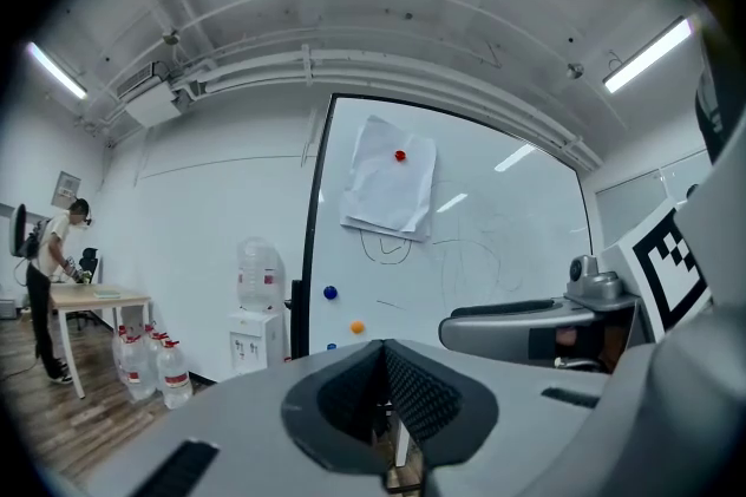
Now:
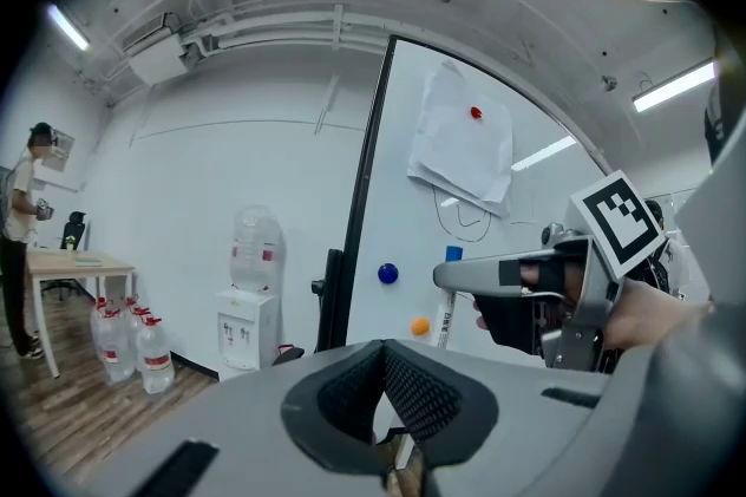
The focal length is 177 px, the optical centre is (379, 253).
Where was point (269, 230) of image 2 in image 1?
[269, 258]
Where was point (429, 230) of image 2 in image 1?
[357, 261]
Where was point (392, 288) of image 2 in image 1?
[335, 302]
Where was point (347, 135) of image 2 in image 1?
hidden
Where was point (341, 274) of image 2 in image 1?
[301, 297]
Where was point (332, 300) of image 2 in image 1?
[296, 316]
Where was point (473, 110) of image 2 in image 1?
[398, 153]
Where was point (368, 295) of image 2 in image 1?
[319, 309]
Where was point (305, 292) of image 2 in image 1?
hidden
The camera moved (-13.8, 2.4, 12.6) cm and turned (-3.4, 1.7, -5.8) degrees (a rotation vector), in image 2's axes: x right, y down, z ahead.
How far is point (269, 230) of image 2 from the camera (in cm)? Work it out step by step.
In image 1: (269, 258)
Lens distortion: too large to triangulate
Depth: about 94.4 cm
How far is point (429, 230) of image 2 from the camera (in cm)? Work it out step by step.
In image 1: (357, 261)
Lens distortion: small
With the camera's turn undone = (357, 261) rotated by (3.4, -1.7, 5.8) degrees = (351, 248)
Parallax in x = 351 - 429 = -78 px
Pixels from centre = 351 - 379 = -28 px
Depth = (focal length * move right - pixels from centre * move ahead) / parallax = (177 * (-13.8) - (-28) * 12.6) / (-78) = (-2442.6 - (-352.8)) / (-78) = -2089.8 / (-78) = 26.8 cm
